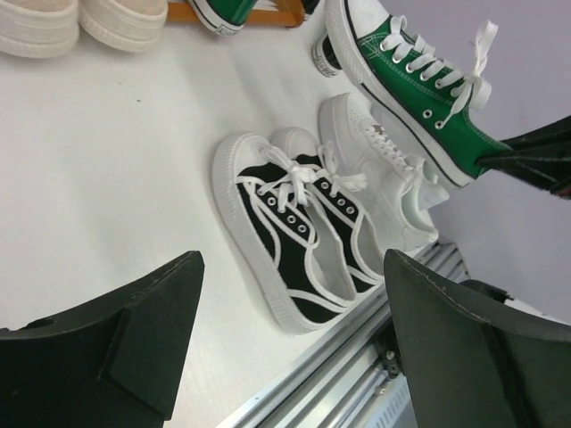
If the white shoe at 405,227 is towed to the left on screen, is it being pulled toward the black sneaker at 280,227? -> Yes.
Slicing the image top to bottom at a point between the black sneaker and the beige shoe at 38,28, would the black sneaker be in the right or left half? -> Right.
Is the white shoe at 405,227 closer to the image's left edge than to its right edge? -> No.
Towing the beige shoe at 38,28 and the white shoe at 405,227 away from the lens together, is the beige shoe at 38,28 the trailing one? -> Yes.
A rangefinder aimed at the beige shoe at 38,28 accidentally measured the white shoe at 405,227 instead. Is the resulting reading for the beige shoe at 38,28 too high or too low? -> Too high.
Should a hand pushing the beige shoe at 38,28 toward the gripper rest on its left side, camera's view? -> Yes.
